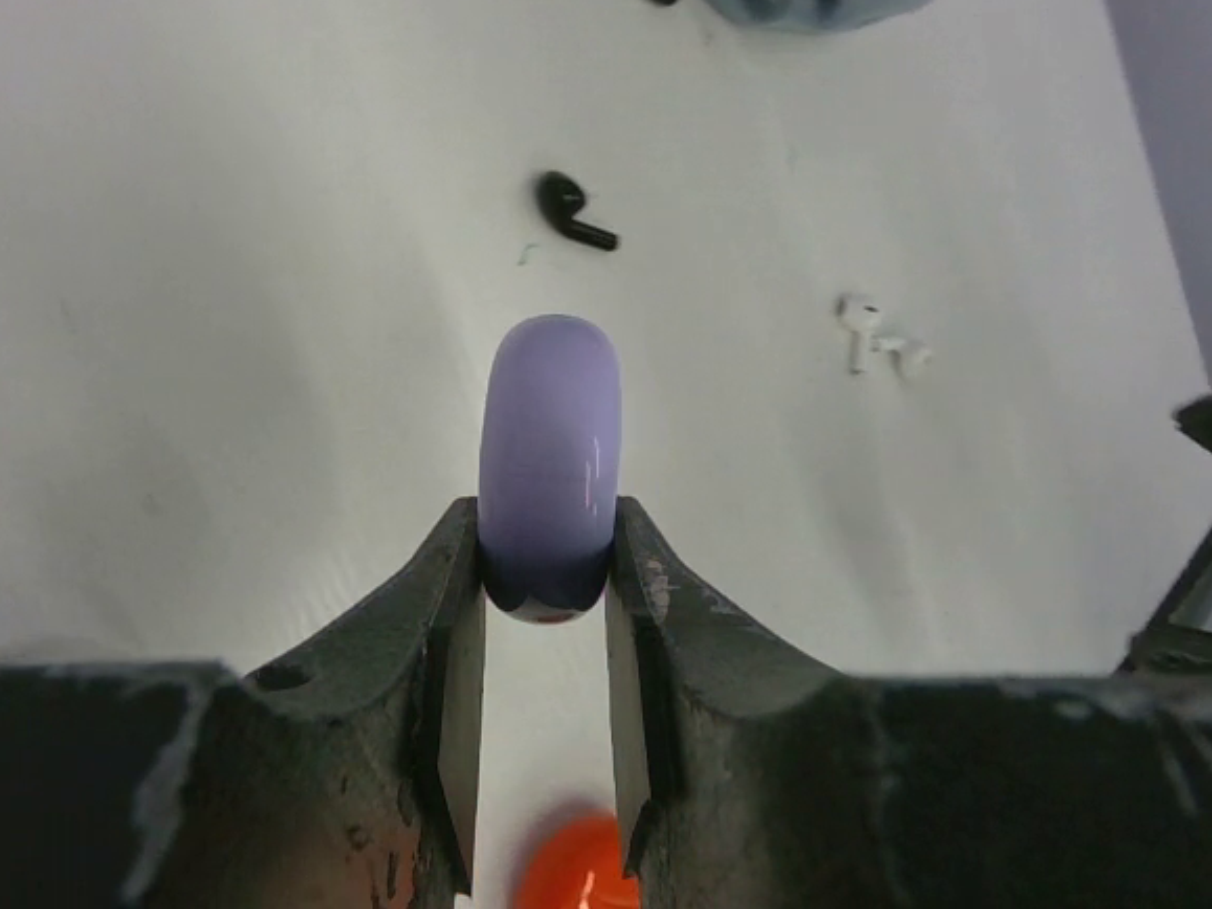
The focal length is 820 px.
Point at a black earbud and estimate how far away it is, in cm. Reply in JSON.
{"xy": [562, 200], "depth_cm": 24.4}
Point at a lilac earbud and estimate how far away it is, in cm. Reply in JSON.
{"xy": [553, 394], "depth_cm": 11.2}
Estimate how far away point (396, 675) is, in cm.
7.3
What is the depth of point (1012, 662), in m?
0.375
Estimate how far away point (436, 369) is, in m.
0.222
